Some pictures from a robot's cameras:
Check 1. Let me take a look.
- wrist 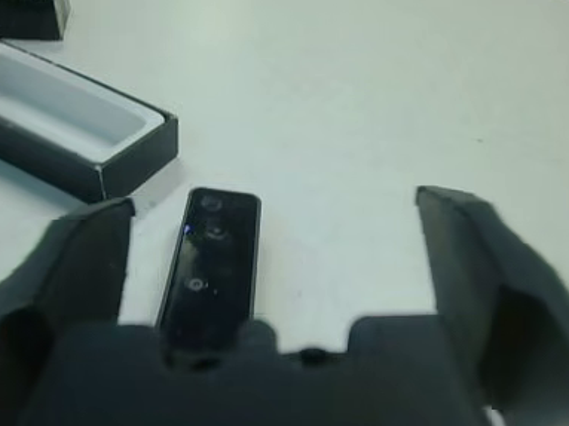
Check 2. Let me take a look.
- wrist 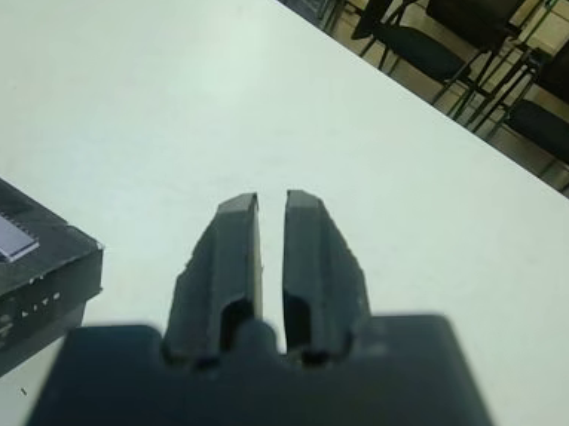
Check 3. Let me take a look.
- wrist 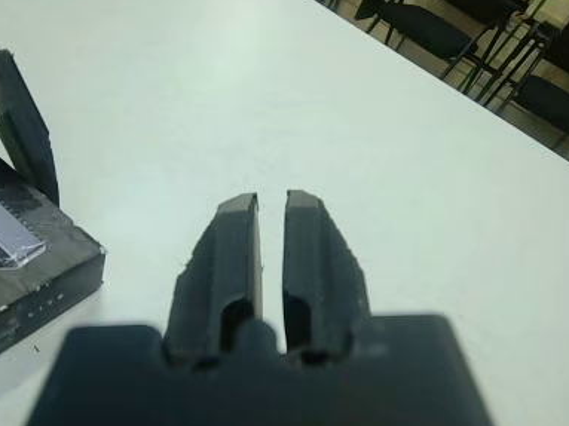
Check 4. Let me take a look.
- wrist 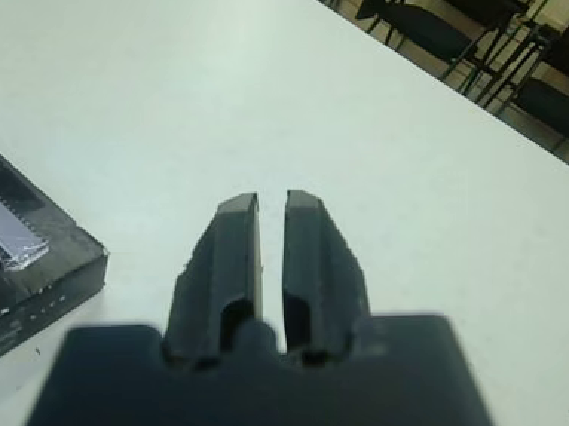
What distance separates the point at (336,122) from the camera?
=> 39.3 cm
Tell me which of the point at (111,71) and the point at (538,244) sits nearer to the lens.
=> the point at (111,71)
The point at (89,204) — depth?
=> 22.4 cm
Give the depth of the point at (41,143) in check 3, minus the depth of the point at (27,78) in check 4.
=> -8.0 cm
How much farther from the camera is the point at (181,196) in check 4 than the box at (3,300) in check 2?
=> 11.4 cm
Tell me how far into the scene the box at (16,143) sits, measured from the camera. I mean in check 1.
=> 16.7 cm
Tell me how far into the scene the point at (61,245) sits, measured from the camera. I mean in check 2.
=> 16.4 cm
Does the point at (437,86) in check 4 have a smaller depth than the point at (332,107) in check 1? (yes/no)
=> no
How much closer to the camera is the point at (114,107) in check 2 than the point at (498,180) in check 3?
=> 11.7 cm
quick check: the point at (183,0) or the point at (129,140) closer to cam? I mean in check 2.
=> the point at (129,140)
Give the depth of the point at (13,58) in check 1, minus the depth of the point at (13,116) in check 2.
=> -6.8 cm
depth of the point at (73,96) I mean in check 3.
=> 28.4 cm
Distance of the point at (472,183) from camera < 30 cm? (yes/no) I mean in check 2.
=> no
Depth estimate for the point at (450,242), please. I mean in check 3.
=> 32.5 cm
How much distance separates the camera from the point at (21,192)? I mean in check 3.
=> 18.6 cm
